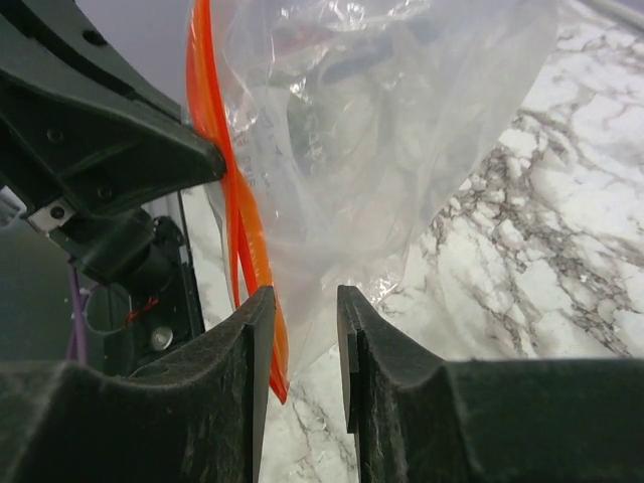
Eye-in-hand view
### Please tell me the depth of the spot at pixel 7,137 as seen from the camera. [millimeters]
around 170 mm

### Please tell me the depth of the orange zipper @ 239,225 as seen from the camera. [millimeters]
around 162 mm

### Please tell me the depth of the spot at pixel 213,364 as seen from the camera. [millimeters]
around 76 mm

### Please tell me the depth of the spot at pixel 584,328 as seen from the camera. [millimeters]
around 372 mm

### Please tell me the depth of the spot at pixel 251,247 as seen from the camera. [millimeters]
around 166 mm

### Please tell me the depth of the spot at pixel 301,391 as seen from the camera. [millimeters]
around 401 mm

